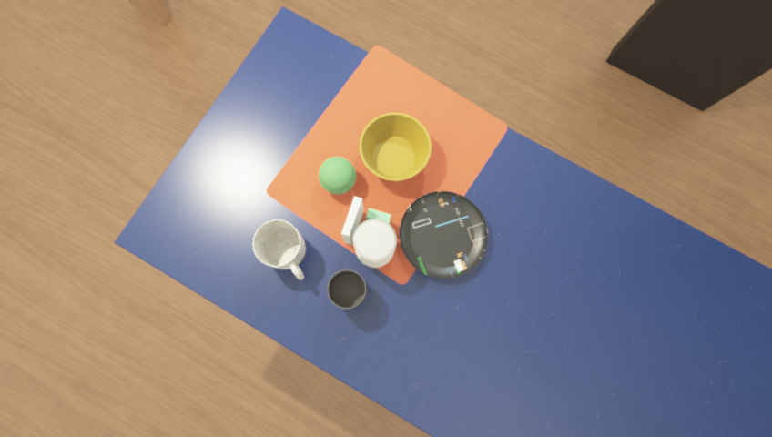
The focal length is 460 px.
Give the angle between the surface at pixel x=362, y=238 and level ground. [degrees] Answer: 0°
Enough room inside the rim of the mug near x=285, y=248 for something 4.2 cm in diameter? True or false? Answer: True
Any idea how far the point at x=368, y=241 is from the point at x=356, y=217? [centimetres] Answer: 5.3 cm
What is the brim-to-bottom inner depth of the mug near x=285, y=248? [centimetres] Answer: 7.9 cm
